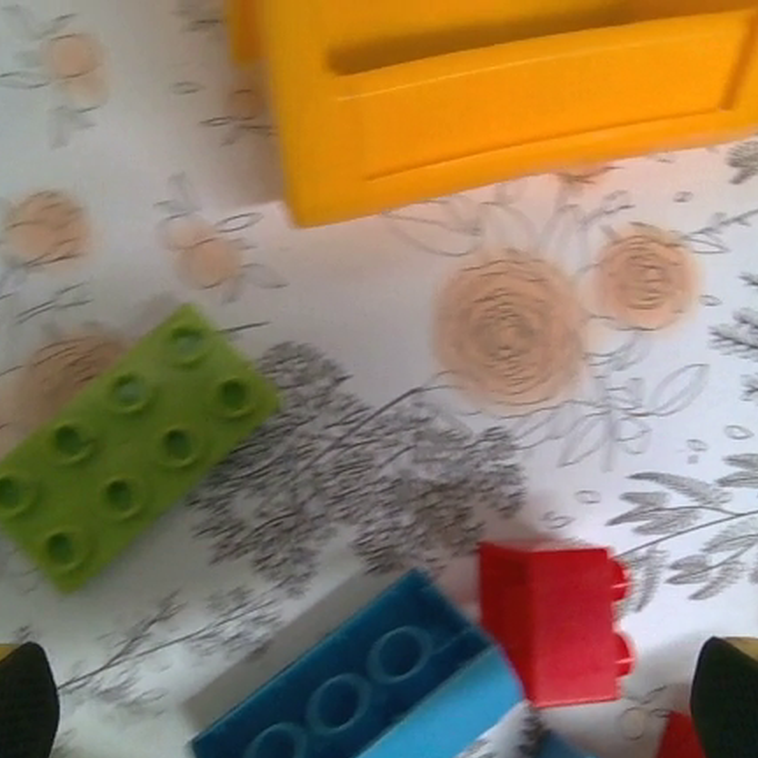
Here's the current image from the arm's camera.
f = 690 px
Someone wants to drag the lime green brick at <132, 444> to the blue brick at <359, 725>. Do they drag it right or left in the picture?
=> right
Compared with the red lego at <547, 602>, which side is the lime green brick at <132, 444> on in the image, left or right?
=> left
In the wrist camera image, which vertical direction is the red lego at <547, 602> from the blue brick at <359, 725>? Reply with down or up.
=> up
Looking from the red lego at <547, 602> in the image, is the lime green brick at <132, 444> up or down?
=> up
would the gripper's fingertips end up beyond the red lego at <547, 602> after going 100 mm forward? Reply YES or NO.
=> YES
